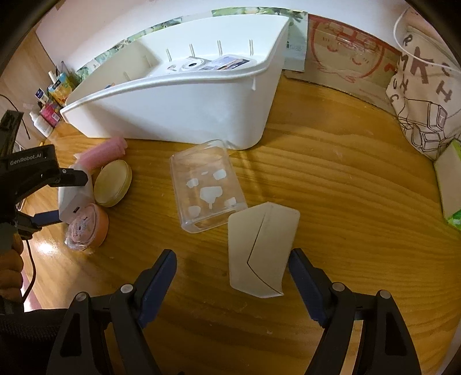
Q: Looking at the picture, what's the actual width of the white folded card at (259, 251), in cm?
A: About 3.9 centimeters, judging by the image.
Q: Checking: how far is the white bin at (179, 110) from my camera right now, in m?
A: Somewhere near 0.117 meters.
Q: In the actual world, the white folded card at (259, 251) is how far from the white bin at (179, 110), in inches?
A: 4.5 inches or so.
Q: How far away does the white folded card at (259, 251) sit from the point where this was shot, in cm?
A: Estimated at 10.2 centimeters.
